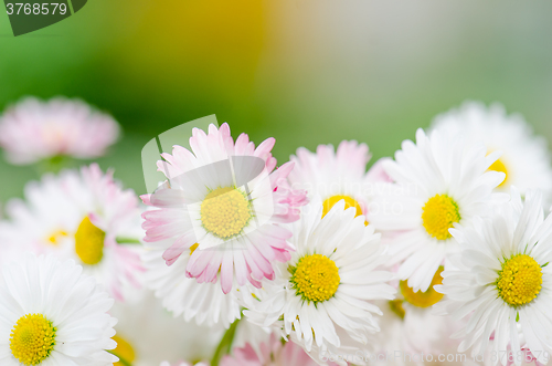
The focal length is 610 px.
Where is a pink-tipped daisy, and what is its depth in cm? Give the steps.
Position in the image: (224, 208)
Edge pixels: (193, 131), (257, 285)
Span in the image = √((257 − 193)² + (285 − 131)²) = 167 px
Actual span ≈ 2.6 cm
Depth = focal length × actual span ÷ span in the image = 610 × 2.6 ÷ 167 = 9.5 cm
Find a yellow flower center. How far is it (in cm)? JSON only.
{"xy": [225, 212], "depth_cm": 9.7}
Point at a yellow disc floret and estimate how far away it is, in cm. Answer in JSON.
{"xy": [519, 280], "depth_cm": 9.8}
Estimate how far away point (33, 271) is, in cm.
10.0
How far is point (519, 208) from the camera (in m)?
0.099
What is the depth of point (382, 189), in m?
0.110
